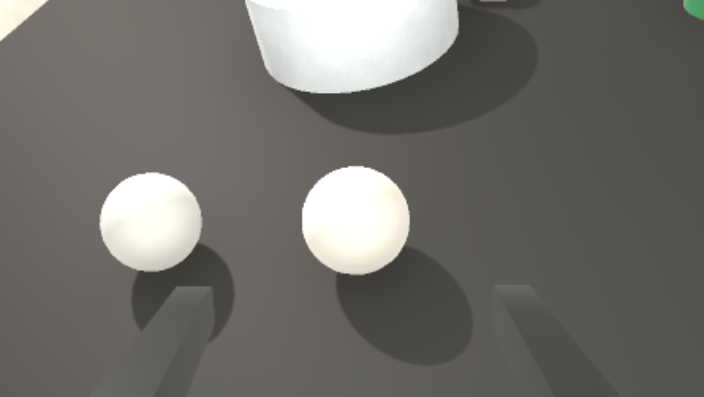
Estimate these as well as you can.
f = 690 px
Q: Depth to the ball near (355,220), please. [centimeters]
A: about 23.6 centimeters
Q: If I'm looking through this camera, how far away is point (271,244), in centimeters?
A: about 28.5 centimeters
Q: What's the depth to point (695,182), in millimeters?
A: about 266 millimeters
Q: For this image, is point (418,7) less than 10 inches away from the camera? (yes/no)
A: no
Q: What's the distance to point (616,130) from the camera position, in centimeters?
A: about 29.7 centimeters
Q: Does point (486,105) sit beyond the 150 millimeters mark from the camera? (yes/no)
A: yes
